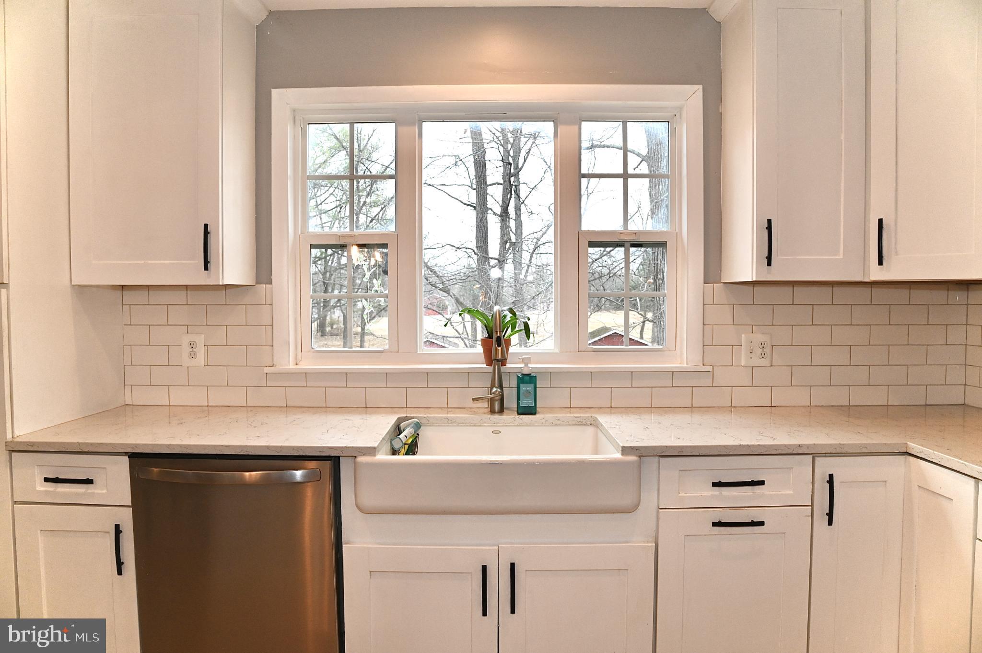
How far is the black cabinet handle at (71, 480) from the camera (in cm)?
181.6
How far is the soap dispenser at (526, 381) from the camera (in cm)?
233.6
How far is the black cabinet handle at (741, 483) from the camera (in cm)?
179.5
